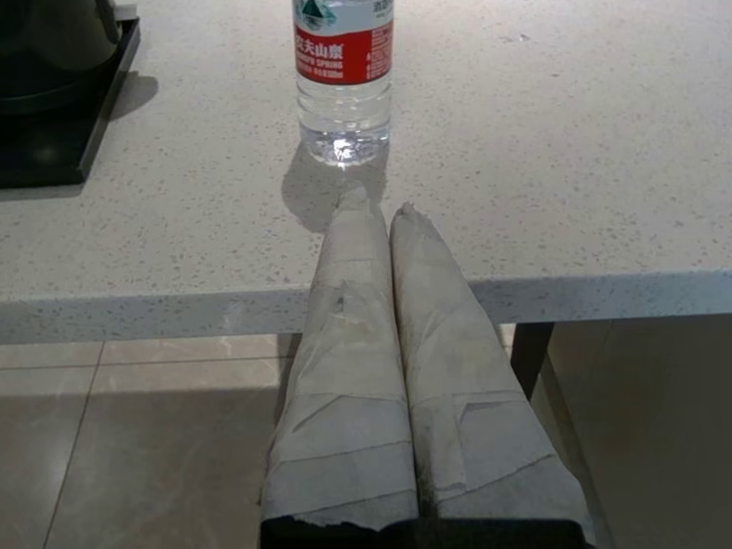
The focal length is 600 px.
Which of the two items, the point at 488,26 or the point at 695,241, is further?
the point at 488,26

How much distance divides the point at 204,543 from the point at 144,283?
37.05 inches

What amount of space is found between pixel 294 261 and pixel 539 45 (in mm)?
310

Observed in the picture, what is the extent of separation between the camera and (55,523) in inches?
43.38

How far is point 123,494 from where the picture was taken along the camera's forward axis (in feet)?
3.75

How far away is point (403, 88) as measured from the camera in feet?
1.47

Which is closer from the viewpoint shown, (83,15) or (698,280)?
(698,280)

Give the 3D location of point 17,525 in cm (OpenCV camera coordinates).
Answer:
(-66.1, 47.4, 109.9)

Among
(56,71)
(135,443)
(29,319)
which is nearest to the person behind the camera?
(29,319)

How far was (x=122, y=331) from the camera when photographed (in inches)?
12.42

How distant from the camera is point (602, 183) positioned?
1.199 ft

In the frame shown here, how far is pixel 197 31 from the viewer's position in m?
0.51

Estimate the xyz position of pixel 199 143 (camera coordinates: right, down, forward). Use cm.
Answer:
(-11.1, -8.7, 39.3)

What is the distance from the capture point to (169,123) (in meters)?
0.41

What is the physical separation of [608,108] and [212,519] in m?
1.01

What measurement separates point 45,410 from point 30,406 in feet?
0.12

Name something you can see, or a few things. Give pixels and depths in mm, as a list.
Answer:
- bottle (343, 42): 333 mm

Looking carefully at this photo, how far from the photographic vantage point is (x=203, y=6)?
547mm
